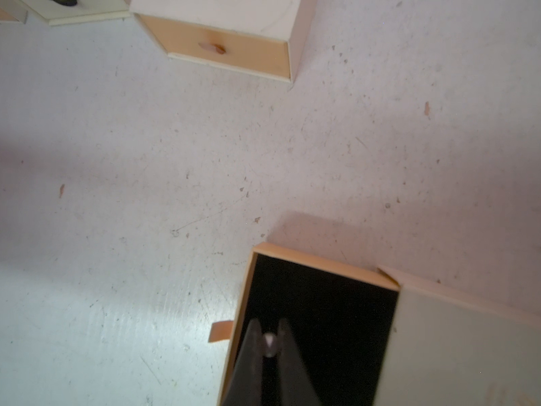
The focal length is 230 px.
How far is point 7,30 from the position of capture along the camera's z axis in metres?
0.18

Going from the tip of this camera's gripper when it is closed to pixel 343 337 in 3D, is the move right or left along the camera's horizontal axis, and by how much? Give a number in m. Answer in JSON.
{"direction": "right", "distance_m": 0.033}

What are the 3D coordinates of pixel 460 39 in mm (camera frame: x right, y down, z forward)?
(110, -88, 133)

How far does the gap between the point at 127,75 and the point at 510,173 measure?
248mm

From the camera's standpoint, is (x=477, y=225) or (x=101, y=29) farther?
(x=101, y=29)

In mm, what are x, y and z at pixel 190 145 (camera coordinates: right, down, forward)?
(-54, -36, 153)

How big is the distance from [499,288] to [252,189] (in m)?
0.14

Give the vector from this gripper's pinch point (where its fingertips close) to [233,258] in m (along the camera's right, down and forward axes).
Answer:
(-0.023, -0.018, 0.048)

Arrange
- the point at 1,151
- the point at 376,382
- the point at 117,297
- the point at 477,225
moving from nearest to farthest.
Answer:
the point at 376,382 < the point at 477,225 < the point at 117,297 < the point at 1,151

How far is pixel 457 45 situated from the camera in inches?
5.24

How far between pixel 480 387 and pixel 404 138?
0.11 meters

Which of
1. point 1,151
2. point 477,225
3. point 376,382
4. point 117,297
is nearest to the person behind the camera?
point 376,382

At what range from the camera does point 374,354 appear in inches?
3.86

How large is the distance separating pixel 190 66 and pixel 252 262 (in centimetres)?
13.4

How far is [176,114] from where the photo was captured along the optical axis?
15.6 centimetres

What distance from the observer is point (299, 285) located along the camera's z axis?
10.5 centimetres

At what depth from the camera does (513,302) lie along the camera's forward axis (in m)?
0.12

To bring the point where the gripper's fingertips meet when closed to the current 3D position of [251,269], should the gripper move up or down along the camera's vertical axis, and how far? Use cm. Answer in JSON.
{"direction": "up", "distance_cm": 2.1}

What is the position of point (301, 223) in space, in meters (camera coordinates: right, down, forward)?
(0.018, 0.012, 0.139)

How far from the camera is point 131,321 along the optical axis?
0.15 meters

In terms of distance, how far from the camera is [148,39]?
16.3 cm

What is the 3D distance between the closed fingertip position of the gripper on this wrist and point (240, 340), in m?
0.02

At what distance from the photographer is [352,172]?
137mm

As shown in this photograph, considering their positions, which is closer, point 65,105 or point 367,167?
point 367,167

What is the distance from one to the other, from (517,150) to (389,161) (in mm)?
65

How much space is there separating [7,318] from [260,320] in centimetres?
20.1
